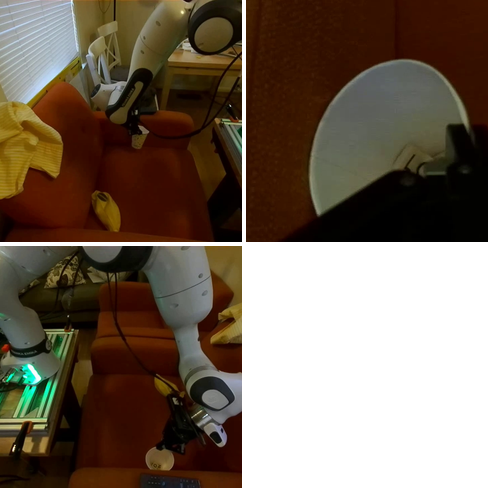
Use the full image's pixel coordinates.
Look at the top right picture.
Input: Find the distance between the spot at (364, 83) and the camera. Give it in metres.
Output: roughly 0.188 metres
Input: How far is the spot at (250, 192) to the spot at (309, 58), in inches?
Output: roughly 2.7 inches
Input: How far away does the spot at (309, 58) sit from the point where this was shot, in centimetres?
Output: roughly 19.5 centimetres
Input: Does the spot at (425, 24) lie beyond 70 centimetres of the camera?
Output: no
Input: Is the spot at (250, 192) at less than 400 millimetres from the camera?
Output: yes
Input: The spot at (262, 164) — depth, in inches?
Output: roughly 6.4 inches
